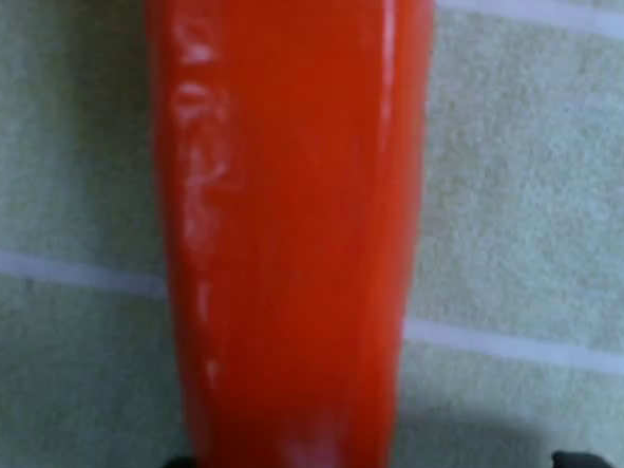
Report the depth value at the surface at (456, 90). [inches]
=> 4.5 inches
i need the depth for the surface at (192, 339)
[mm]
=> 96 millimetres
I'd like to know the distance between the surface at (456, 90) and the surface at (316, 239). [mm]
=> 33 millimetres
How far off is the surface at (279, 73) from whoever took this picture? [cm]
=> 8.9 centimetres
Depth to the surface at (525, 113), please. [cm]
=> 11.5 centimetres
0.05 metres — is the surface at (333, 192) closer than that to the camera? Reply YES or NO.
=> NO
